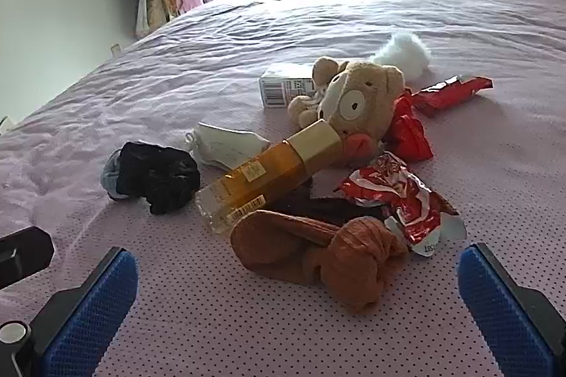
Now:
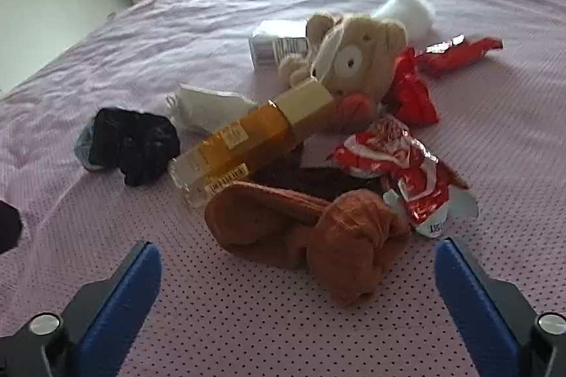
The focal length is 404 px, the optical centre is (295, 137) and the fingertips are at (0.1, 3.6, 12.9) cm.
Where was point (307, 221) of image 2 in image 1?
[320, 243]
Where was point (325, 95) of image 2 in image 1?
[332, 135]
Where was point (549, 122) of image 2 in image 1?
[534, 155]
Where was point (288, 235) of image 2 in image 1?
[304, 255]
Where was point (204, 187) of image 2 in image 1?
[226, 215]
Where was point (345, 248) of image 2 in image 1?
[354, 265]
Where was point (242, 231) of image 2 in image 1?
[264, 253]
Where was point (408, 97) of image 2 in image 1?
[406, 135]
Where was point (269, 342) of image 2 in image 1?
[289, 345]
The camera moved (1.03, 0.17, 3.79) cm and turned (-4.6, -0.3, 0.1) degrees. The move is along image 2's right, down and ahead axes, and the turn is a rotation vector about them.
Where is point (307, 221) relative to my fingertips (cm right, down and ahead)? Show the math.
Same point in image 1: (320, 243)
Lens distortion: small
Corrected for the turn = (320, 243) rotated by (4.6, 0.3, -0.1) degrees = (322, 209)
Parallax in x = 322 - 307 = 15 px
Pixels from centre = 322 - 295 = 27 px
Depth = (focal length * move right - pixels from centre * move ahead) / parallax = (404 * 1.03 - 27 * 3.79) / 15 = (416.12 - 102.33) / 15 = 313.79 / 15 = 20.9 cm
Right of the camera = (x - centre x) * depth / focal length = (307 - 295) * 20.9 / 404 = 0.6 cm
Down from the camera = (y - centre y) * depth / focal length = (221 - 137) * 20.9 / 404 = 4.3 cm
Offset = (right, down, depth) - fingertips = (0.6, 4.3, 20.9) - (0.1, 3.6, 12.9) = (0.5, 0.7, 8.0) cm
Would closing now pinch that exact spot? no
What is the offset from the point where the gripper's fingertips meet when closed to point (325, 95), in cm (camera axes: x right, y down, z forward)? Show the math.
Same point in image 1: (332, 135)
Lens distortion: small
Corrected for the turn = (332, 135) rotated by (4.6, 0.3, -0.1) degrees = (334, 102)
Parallax in x = 334 - 325 = 9 px, too small to triangulate
Estimated depth ≈ 28.0 cm
Right of the camera = (x - centre x) * depth / focal length = (325 - 295) * 28.0 / 404 = 2.1 cm
Down from the camera = (y - centre y) * depth / focal length = (95 - 137) * 28.0 / 404 = -2.9 cm
Offset = (right, down, depth) - fingertips = (2.1, -2.9, 28.0) - (0.1, 3.6, 12.9) = (2.0, -6.5, 15.1) cm
Would closing now pinch that exact spot? no
